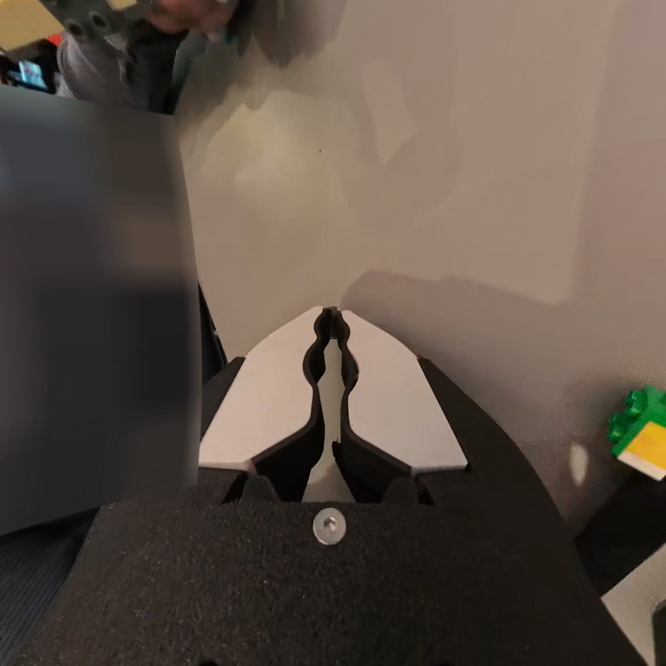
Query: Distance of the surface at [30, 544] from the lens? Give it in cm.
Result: 21.1
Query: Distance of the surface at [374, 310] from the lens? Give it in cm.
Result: 14.3
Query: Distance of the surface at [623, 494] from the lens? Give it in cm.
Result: 7.9
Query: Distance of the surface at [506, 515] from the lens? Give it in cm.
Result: 5.5
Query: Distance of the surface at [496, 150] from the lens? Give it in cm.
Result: 9.6
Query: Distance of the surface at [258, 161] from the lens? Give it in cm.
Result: 19.1
